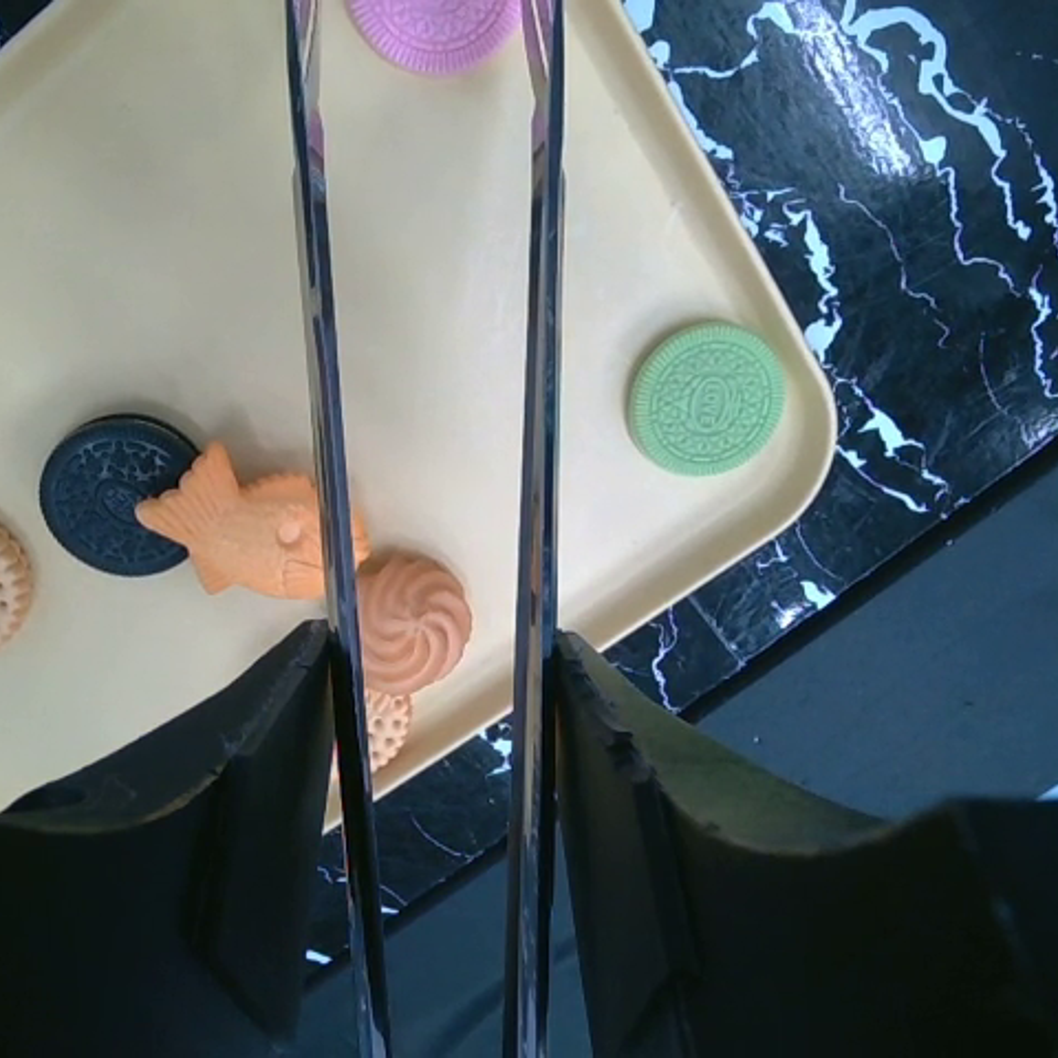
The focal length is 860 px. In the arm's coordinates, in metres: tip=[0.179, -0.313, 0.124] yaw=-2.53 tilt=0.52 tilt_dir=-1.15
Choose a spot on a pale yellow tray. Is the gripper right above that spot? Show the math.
Pale yellow tray: at (78, 243)
Spot straight below the gripper: (406, 471)
Gap right in the picture ≈ -0.085 m
Gap up in the picture ≈ 0.062 m
Picture right, in the arm's axes = (cos(yaw), sin(yaw)) = (cos(-2.53), sin(-2.53)) = (-0.819, -0.574)
Picture up, in the arm's axes = (-sin(yaw), cos(yaw)) = (0.574, -0.819)
Move = gap right × picture right + gap up × picture up = -0.085 × (-0.819, -0.574) + 0.062 × (0.574, -0.819) = (0.105, -0.002) m
New position = tip + move = (0.179, -0.313) + (0.105, -0.002) = (0.284, -0.315) m
Distance to move = √(0.105² + (-0.002)²) = 0.105 m
Lined up (within 0.02 m)? 0.105 ≥ 0.02, so no
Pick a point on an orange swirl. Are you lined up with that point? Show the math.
Orange swirl: at (413, 620)
Spot straight below the gripper: (406, 471)
Gap right in the picture ≈ 0.001 m
Gap up in the picture ≈ -0.040 m
Picture right, in the arm's axes = (cos(yaw), sin(yaw)) = (cos(-2.53), sin(-2.53)) = (-0.819, -0.574)
Picture up, in the arm's axes = (-sin(yaw), cos(yaw)) = (0.574, -0.819)
Move = gap right × picture right + gap up × picture up = 0.001 × (-0.819, -0.574) + (-0.040) × (0.574, -0.819) = (-0.024, 0.032) m
New position = tip + move = (0.179, -0.313) + (-0.024, 0.032) = (0.155, -0.281) m
Distance to move = √((-0.024)² + 0.032²) = 0.040 m
Lined up (within 0.02 m)? 0.040 ≥ 0.02, so no
